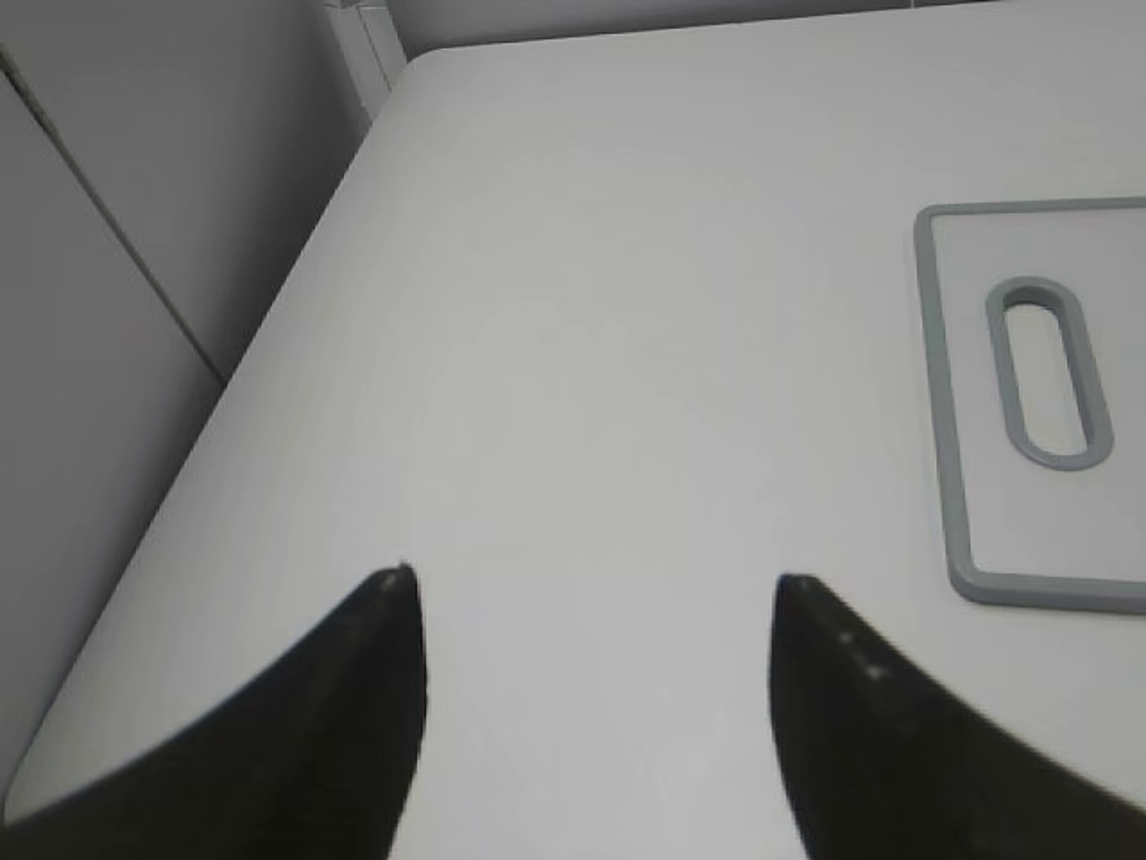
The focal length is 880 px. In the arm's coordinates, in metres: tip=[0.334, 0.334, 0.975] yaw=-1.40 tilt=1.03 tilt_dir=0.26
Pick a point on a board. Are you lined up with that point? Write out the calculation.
Board: at (957, 448)
Going straight down, the gripper lands: below the image
Error right in the image ≈ 0.129 m
Error up in the image ≈ 0.169 m
Image right, in the arm's axes = (cos(yaw), sin(yaw)) = (cos(-1.40), sin(-1.40)) = (0.170, -0.985)
Image up, in the arm's axes = (-sin(yaw), cos(yaw)) = (0.985, 0.170)
Move = error right × image right + error up × image up = 0.129 × (0.170, -0.985) + 0.169 × (0.985, 0.170) = (0.188, -0.098) m
New position = tip + move = (0.334, 0.334) + (0.188, -0.098) = (0.522, 0.236) m
Distance to move = √(0.188² + (-0.098)²) = 0.212 m
Lined up (within 0.02 m)? 0.212 ≥ 0.02, so no
